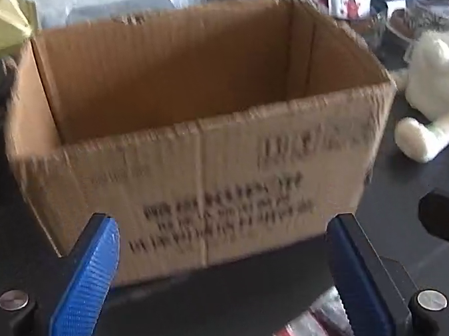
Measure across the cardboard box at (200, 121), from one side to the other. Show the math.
True size ≈ 20.3 cm
Opposite edges: (179, 10), (228, 260)
Size in the image = √((228 − 179)² + (260 − 10)²) = 255 px
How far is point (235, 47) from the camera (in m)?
0.358
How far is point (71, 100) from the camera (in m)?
0.342
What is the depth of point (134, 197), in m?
0.229
